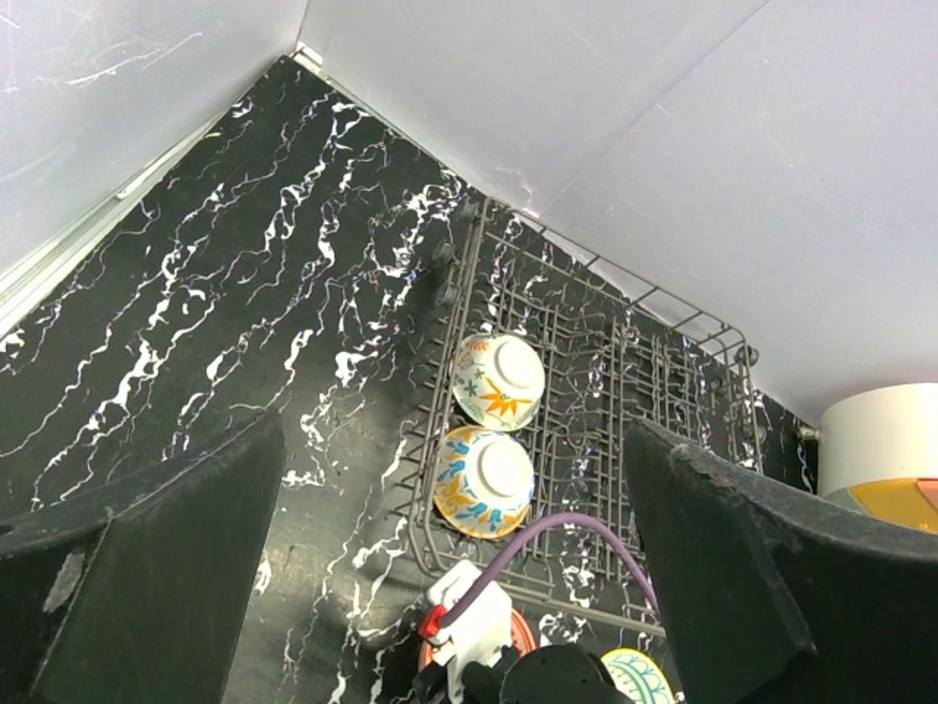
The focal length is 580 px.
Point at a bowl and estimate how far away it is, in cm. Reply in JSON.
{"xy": [484, 492], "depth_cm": 55.9}
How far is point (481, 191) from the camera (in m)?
0.812
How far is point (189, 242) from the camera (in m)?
0.574
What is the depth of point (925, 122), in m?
0.590
